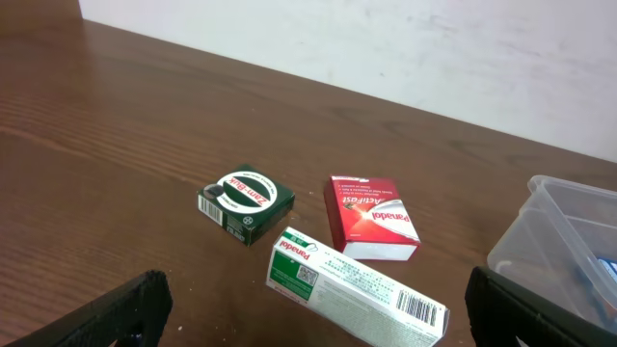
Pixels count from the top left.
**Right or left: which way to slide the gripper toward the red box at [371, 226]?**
Right

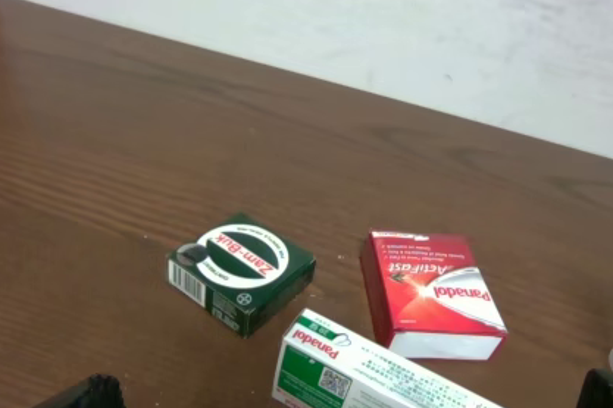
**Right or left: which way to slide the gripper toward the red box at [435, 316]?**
Right

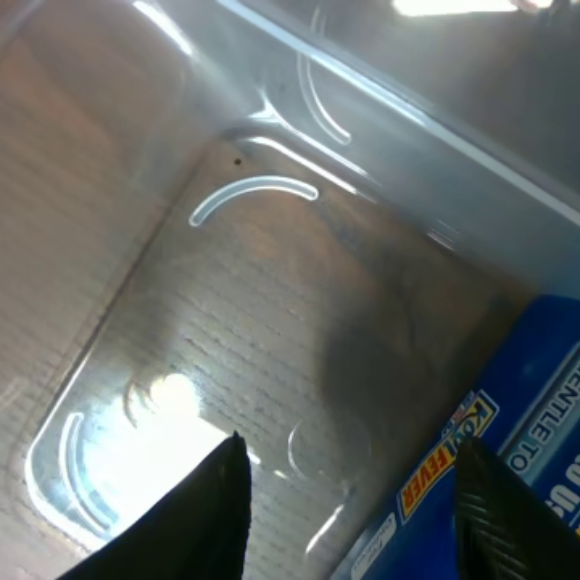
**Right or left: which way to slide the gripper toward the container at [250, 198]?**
Left

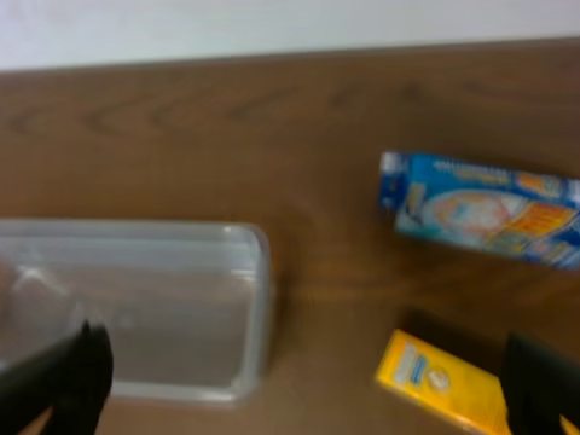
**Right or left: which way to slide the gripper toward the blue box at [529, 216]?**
Right

